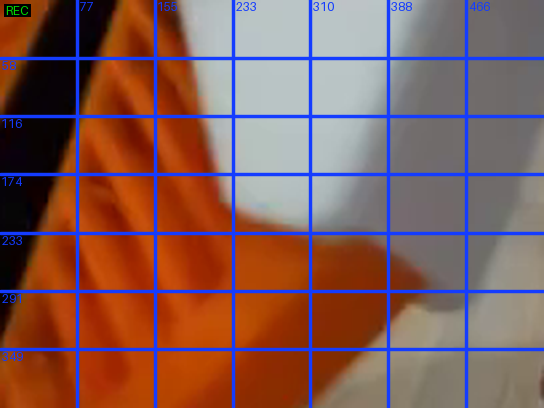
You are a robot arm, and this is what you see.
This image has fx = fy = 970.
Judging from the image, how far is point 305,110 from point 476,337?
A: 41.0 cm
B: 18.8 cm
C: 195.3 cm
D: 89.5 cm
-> A
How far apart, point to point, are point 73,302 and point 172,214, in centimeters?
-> 1.7 cm
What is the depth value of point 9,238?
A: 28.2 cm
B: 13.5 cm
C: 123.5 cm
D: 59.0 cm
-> B
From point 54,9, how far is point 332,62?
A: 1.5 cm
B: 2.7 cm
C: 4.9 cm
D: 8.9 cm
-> C
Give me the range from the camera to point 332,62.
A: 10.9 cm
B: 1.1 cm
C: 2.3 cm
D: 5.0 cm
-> A
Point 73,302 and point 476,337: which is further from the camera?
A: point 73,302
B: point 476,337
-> B
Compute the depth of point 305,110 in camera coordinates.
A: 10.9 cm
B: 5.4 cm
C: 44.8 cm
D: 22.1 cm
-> A
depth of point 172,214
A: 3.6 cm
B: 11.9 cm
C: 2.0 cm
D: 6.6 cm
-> B
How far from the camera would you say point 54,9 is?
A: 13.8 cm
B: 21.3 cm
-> A
